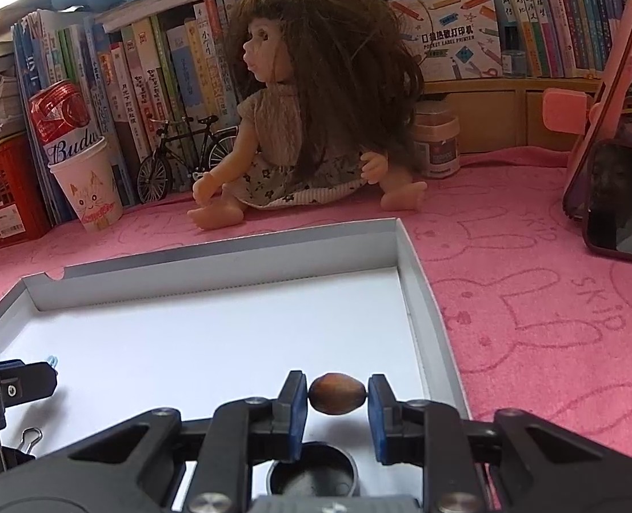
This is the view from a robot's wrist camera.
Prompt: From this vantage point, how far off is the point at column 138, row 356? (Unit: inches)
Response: Around 9.1 in.

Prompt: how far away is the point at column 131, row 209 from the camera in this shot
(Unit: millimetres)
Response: Around 499 mm.

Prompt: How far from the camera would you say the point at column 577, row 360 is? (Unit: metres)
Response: Around 0.174 m.

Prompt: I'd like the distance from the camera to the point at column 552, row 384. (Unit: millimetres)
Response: Around 166 mm.

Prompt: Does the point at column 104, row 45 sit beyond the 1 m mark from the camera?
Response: Nope.

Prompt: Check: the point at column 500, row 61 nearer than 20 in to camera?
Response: Yep.

